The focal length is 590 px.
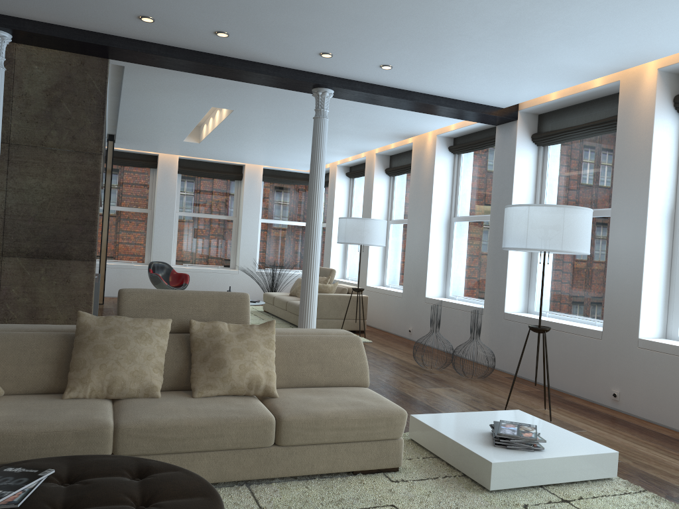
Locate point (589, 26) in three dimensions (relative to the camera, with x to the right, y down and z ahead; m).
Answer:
(1.81, -1.65, 4.25)

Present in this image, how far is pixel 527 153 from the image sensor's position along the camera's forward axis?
6.82 meters

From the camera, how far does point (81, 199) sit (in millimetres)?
5470

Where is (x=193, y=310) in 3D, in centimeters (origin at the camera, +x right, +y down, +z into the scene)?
(-88, 34, 357)

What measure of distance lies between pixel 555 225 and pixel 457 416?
1704 mm

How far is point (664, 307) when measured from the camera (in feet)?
17.0

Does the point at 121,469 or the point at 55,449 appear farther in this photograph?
the point at 55,449

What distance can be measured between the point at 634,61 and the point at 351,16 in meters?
2.44

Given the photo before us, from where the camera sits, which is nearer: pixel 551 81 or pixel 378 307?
pixel 551 81

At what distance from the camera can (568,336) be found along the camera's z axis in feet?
19.1

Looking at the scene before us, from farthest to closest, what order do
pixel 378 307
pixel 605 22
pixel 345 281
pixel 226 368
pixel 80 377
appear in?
pixel 345 281, pixel 378 307, pixel 605 22, pixel 226 368, pixel 80 377

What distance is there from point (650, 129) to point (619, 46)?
0.88 m

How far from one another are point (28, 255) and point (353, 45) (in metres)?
3.44

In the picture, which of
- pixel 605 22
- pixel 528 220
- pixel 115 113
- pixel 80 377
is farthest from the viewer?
pixel 115 113

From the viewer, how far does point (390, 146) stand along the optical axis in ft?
32.1

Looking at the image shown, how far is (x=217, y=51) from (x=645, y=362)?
4.65 meters

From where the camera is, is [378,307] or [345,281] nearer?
[378,307]

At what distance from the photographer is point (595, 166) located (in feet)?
20.1

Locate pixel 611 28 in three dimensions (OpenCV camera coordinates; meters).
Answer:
(1.97, -1.64, 4.27)

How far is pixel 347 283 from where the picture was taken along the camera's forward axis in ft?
36.6

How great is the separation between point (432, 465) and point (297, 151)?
7.90m

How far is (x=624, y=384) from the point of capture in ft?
17.0

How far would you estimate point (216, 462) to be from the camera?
294 centimetres
